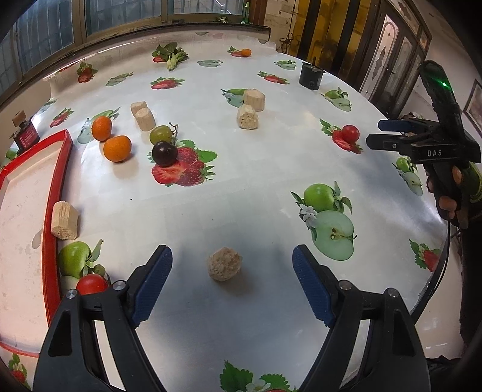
the green grape at 161,134–the crumbly tan block at 224,262 distance - 159 millimeters
far object the dark plum at 164,153 vs the crumbly tan block at 224,262 - the dark plum
the green grape at 161,134 z-depth - 196 millimeters
